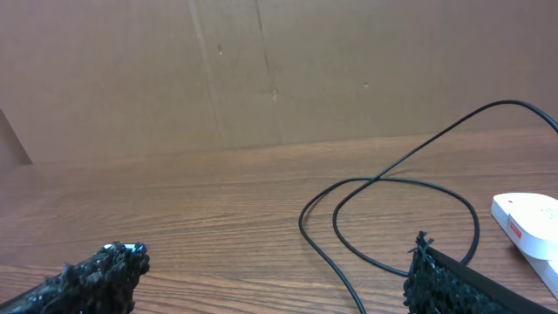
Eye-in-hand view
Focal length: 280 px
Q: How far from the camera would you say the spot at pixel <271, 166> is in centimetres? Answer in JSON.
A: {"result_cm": 57.1}
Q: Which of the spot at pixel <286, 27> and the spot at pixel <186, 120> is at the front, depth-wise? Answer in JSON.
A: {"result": "spot at pixel <286, 27>"}
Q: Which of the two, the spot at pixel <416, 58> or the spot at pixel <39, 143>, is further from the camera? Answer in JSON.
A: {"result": "spot at pixel <39, 143>"}
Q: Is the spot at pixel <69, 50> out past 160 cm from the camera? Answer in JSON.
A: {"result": false}
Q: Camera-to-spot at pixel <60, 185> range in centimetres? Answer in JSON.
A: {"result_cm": 68.9}
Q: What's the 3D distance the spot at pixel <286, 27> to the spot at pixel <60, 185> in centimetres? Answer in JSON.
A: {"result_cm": 65.3}
